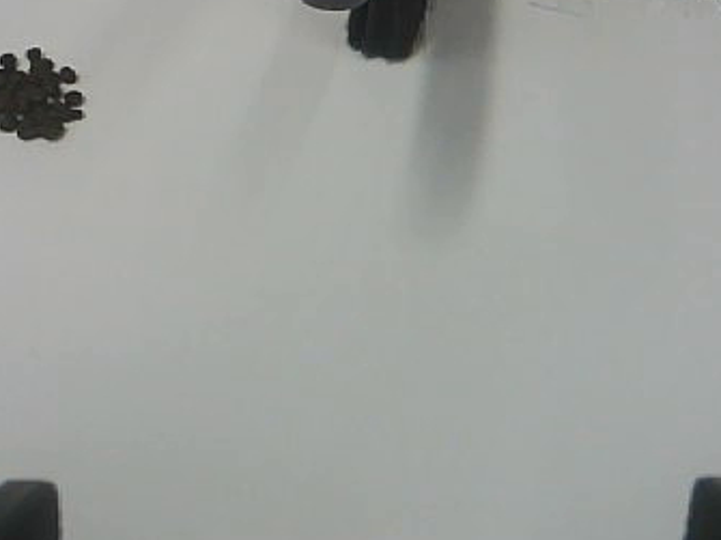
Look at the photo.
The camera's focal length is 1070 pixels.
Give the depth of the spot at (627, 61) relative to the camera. About 533 mm.
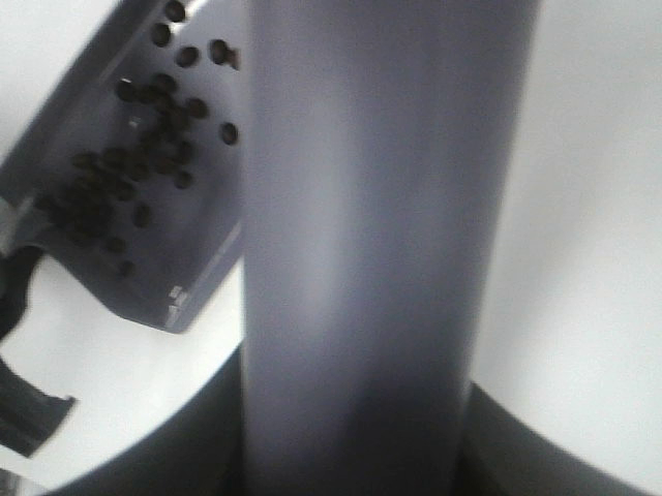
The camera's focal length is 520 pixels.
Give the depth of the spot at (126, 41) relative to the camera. About 232 mm.
